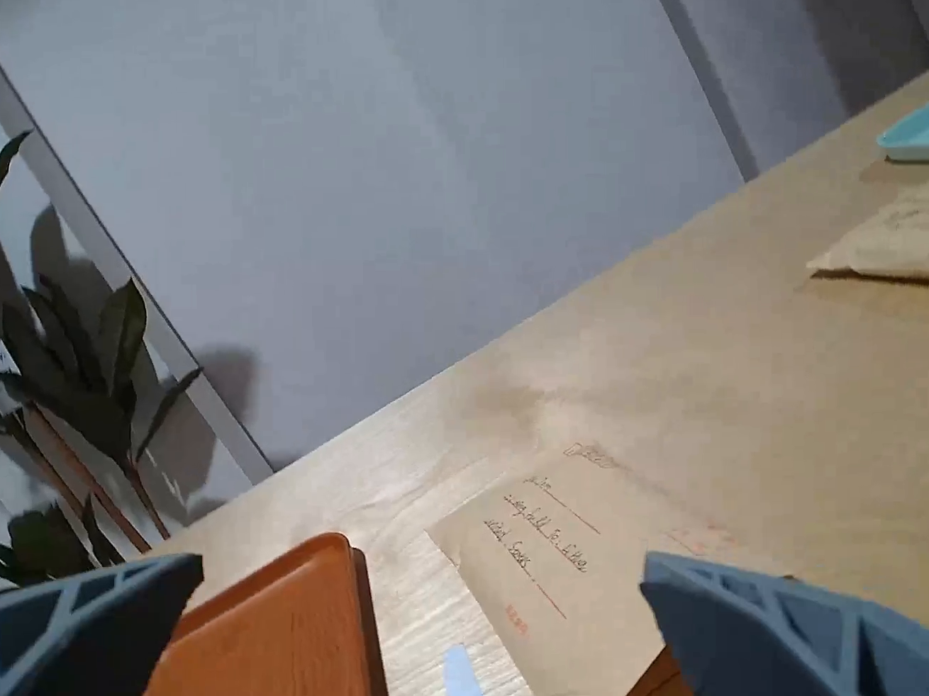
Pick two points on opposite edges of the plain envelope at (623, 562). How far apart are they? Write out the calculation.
Actual size ≈ 8.2 cm
Edges: (501, 640), (696, 517)
Apparent size = √((696 - 501)² + (640 - 517)²) = 231 px
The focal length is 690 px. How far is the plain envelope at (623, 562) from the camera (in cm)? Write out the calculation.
Depth = focal length · actual size / apparent size = 690 · 8.2 / 231 = 24.5 cm
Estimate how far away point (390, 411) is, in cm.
58.3
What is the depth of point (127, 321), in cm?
127.9
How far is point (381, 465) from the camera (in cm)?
49.5
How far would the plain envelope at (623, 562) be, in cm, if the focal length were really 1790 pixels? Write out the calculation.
Depth = focal length · actual size / apparent size = 1790 · 8.2 / 231 = 63.5 cm
